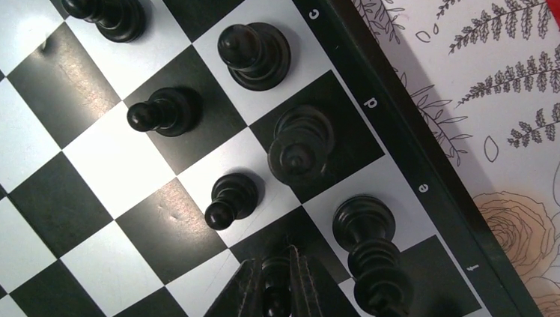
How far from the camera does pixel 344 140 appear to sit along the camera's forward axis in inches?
4.02

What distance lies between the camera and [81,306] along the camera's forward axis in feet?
0.42

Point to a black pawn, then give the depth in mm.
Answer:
[276, 278], 96 mm

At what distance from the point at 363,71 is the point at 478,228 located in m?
0.06

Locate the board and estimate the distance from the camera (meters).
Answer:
(70,77), 0.110 meters

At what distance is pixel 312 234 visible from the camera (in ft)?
0.36

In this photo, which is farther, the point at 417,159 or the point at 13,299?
the point at 13,299

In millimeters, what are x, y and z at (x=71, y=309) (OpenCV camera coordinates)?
(-87, 63, 131)

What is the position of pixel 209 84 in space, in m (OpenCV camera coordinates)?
(-0.023, -0.024, 0.104)

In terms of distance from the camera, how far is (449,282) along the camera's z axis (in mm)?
108

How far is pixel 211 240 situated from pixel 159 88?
0.184 feet

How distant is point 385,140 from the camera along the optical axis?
10.0cm

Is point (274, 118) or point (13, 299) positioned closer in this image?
point (274, 118)

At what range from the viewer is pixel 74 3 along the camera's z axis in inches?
3.20

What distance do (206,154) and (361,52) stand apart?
0.06 metres

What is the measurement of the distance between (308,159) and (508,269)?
87 millimetres

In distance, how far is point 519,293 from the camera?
4.17 inches

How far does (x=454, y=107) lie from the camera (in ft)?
0.37
